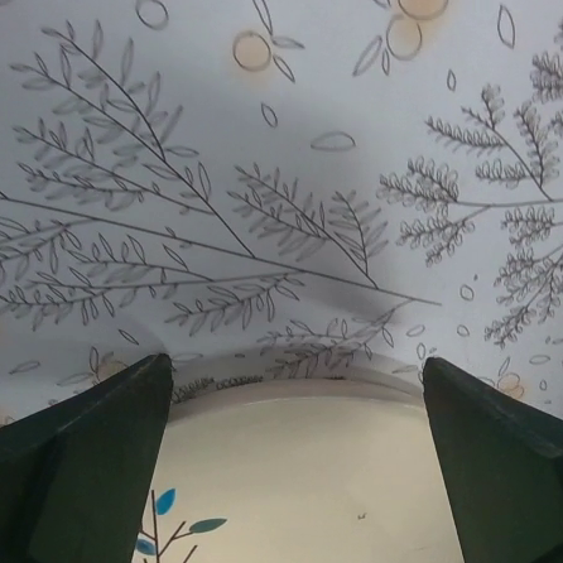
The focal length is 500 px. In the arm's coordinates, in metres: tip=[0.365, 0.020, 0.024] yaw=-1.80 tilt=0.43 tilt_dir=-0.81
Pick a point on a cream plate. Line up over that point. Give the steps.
Cream plate: at (298, 492)
Spot straight below the gripper: (288, 349)
Offset right in the picture ~ 0.002 m
Offset up in the picture ~ -0.062 m
Picture right, in the arm's axes = (cos(yaw), sin(yaw)) = (cos(-1.80), sin(-1.80)) = (-0.227, -0.974)
Picture up, in the arm's axes = (-sin(yaw), cos(yaw)) = (0.974, -0.227)
Move = offset right * picture right + offset up * picture up = 0.002 * (-0.227, -0.974) + (-0.062) * (0.974, -0.227) = (-0.061, 0.012) m
New position = tip + move = (0.365, 0.020) + (-0.061, 0.012) = (0.304, 0.032) m
Distance to move = sqrt((-0.061)**2 + 0.012**2) = 0.062 m
Lined up already (within 0.02 m)? 0.062 >= 0.02, so no
